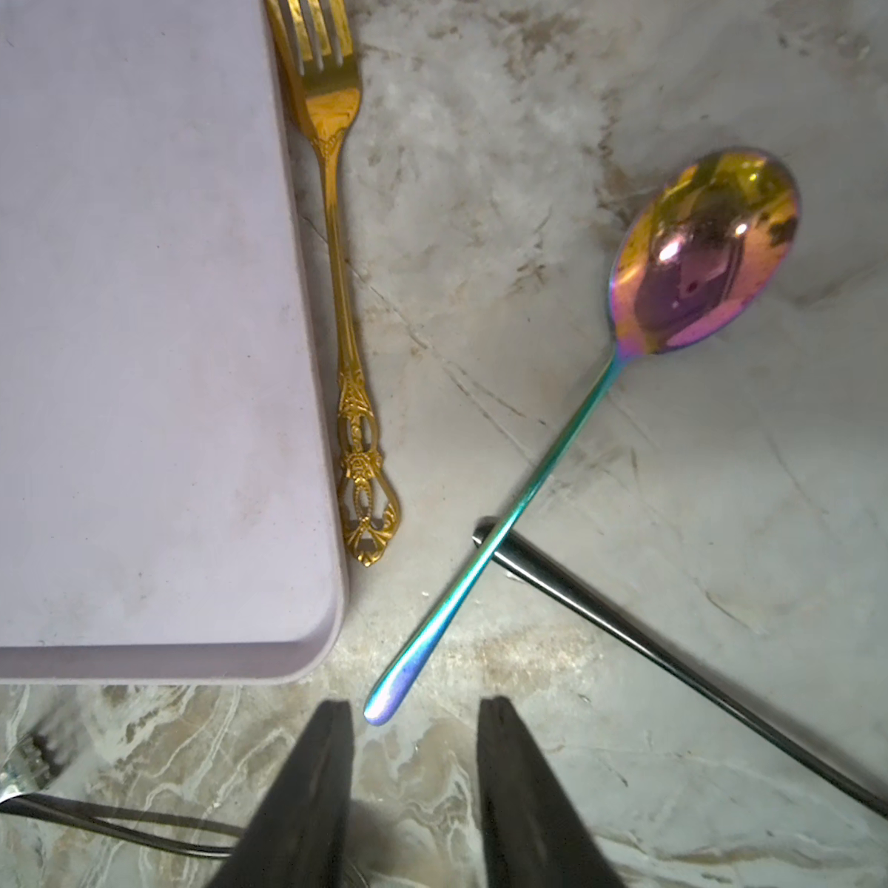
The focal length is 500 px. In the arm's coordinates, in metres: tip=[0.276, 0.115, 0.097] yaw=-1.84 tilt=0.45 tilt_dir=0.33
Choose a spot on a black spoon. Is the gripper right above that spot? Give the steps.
Black spoon: at (716, 690)
Where the gripper would land: (480, 575)
Offset right in the image ≈ 0.076 m
Offset up in the image ≈ -0.030 m
Image right, in the arm's axes = (cos(yaw), sin(yaw)) = (cos(-1.84), sin(-1.84)) = (-0.266, -0.964)
Image up, in the arm's axes = (-sin(yaw), cos(yaw)) = (0.964, -0.266)
Move = offset right × image right + offset up × image up = 0.076 × (-0.266, -0.964) + (-0.030) × (0.964, -0.266) = (-0.049, -0.065) m
New position = tip + move = (0.276, 0.115) + (-0.049, -0.065) = (0.227, 0.050) m
Distance to move = √((-0.049)² + (-0.065)²) = 0.081 m
Lined up (within 0.02 m)? 0.081 ≥ 0.02, so no
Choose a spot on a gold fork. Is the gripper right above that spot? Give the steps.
Gold fork: at (343, 306)
Where the gripper would land: (480, 575)
Offset right in the image ≈ -0.049 m
Offset up in the image ≈ 0.086 m
Image right, in the arm's axes = (cos(yaw), sin(yaw)) = (cos(-1.84), sin(-1.84)) = (-0.266, -0.964)
Image up, in the arm's axes = (-sin(yaw), cos(yaw)) = (0.964, -0.266)
Move = offset right × image right + offset up × image up = -0.049 × (-0.266, -0.964) + 0.086 × (0.964, -0.266) = (0.096, 0.024) m
New position = tip + move = (0.276, 0.115) + (0.096, 0.024) = (0.372, 0.139) m
Distance to move = √(0.096² + 0.024²) = 0.099 m
Lined up (within 0.02 m)? 0.099 ≥ 0.02, so no
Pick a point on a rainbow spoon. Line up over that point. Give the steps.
Rainbow spoon: at (706, 255)
Where the gripper would land: (480, 575)
Offset right in the image ≈ 0.059 m
Offset up in the image ≈ 0.092 m
Image right, in the arm's axes = (cos(yaw), sin(yaw)) = (cos(-1.84), sin(-1.84)) = (-0.266, -0.964)
Image up, in the arm's axes = (-sin(yaw), cos(yaw)) = (0.964, -0.266)
Move = offset right × image right + offset up × image up = 0.059 × (-0.266, -0.964) + 0.092 × (0.964, -0.266) = (0.073, -0.081) m
New position = tip + move = (0.276, 0.115) + (0.073, -0.081) = (0.349, 0.034) m
Distance to move = √(0.073² + (-0.081)²) = 0.109 m
Already lined up (within 0.02 m)? 0.109 ≥ 0.02, so no
